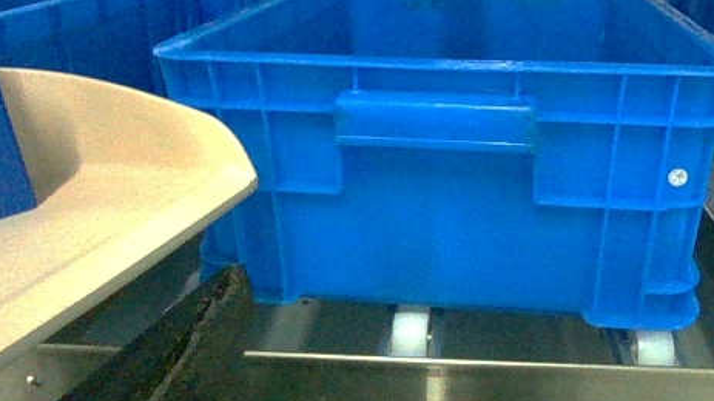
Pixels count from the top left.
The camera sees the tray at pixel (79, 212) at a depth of 29.0 centimeters.
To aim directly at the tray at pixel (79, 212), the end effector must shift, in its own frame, down.
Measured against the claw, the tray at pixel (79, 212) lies left.
